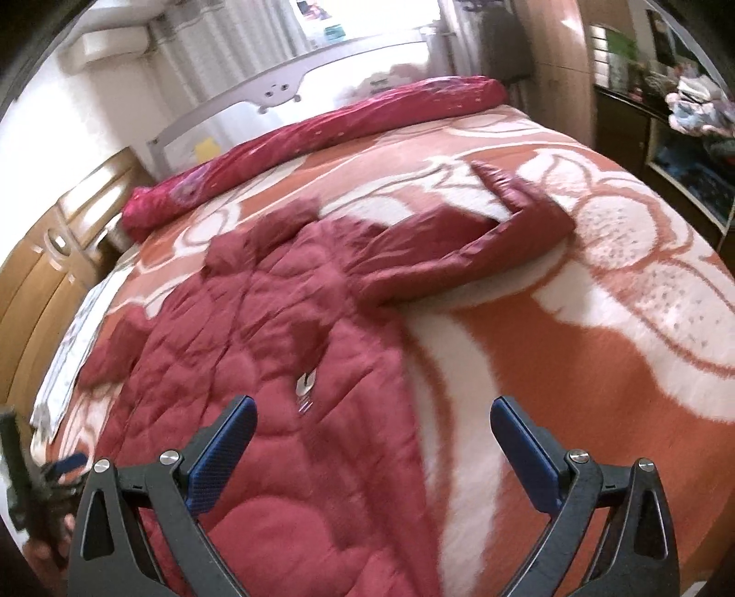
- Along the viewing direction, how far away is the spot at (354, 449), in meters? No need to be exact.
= 0.20
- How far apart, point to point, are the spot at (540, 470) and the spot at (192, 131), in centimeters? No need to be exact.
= 202
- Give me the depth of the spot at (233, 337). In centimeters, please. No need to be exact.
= 33
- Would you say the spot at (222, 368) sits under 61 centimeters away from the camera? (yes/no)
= yes
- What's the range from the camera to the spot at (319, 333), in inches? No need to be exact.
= 11
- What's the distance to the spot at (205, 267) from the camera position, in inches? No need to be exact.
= 20
